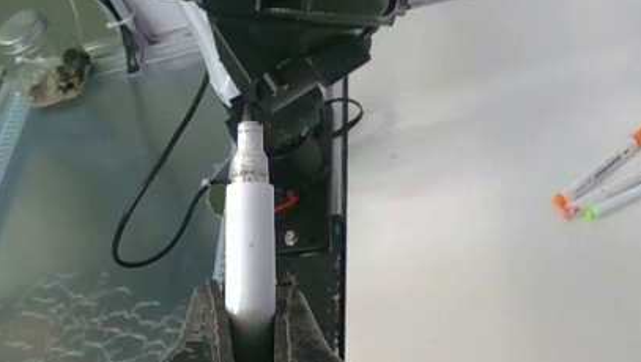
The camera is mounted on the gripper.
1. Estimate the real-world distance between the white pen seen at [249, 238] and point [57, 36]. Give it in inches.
A string stretched from the white pen seen at [249, 238] to point [57, 36] would measure 35.2 inches.
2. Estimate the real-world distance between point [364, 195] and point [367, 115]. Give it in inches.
A string stretched from point [364, 195] to point [367, 115] would measure 4.3 inches.
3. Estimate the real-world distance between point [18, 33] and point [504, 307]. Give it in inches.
A string stretched from point [18, 33] to point [504, 307] would measure 27.1 inches.
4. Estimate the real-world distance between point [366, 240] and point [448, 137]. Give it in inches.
A string stretched from point [366, 240] to point [448, 137] would measure 5.5 inches.
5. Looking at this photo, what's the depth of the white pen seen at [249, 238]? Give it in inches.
The white pen seen at [249, 238] is at a depth of 4.7 inches.
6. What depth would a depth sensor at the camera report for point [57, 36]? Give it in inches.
Point [57, 36] is at a depth of 36.1 inches.
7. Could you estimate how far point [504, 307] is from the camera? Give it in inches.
The depth of point [504, 307] is 22.3 inches.
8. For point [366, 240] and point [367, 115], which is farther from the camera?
Of the two, point [366, 240] and point [367, 115], the farther is point [367, 115].
